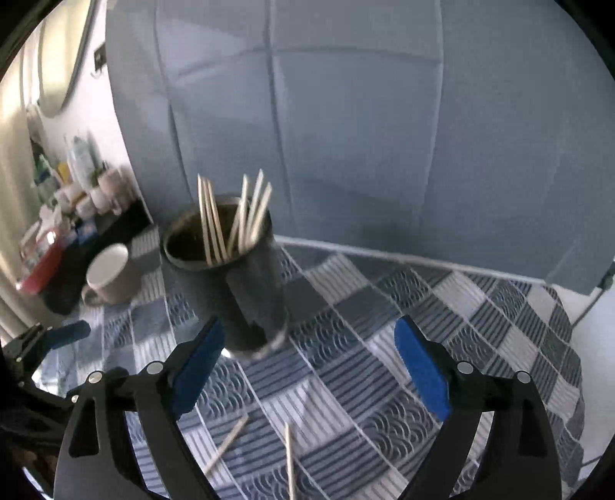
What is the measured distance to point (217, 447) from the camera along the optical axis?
18.3 centimetres

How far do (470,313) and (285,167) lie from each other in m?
0.359

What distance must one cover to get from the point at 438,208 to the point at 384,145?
120mm

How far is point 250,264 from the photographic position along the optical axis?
0.598ft

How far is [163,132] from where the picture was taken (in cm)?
32.6

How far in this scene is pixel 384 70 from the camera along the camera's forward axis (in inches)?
7.77

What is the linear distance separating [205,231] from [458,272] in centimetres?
39.5

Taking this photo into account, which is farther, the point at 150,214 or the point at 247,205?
the point at 150,214

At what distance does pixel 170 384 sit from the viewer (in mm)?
62

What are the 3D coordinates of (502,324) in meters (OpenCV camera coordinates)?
(0.315, 0.111, 0.273)

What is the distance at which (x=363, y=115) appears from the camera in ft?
0.801

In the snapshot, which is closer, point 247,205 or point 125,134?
point 247,205

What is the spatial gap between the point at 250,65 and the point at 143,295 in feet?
1.304

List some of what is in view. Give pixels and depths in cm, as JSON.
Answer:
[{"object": "chopsticks", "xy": [238, 220], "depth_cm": 23.3}]

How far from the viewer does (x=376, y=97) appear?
22.4 centimetres

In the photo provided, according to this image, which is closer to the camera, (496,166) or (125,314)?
(496,166)

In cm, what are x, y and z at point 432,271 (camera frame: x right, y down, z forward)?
(21.2, 2.6, 36.0)

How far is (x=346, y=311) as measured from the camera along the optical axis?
31.9 cm
